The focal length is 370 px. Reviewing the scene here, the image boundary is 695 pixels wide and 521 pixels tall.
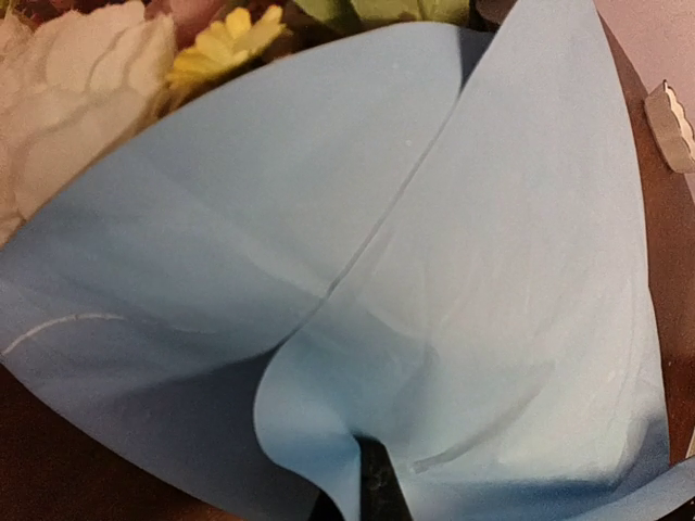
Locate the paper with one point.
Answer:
[434,250]

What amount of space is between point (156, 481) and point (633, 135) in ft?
1.604

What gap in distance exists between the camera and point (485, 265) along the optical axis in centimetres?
13.3

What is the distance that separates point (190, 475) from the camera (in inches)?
3.55

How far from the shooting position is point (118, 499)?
0.084m

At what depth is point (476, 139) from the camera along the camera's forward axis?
0.132 meters

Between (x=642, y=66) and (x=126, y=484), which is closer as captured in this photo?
(x=126, y=484)

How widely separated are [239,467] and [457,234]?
0.349 feet

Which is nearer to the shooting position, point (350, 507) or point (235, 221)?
point (350, 507)

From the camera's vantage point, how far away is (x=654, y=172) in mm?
325

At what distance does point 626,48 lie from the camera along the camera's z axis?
0.434m

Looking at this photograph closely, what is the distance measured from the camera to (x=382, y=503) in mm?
64

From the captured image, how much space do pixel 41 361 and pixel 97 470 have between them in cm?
3.8

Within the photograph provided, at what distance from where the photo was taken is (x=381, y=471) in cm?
7.6

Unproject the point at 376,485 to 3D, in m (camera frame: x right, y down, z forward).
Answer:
(0.004, 0.047, 0.070)

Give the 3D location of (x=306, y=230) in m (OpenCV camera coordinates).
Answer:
(-0.016, -0.013, 0.115)

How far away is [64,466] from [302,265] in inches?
4.09
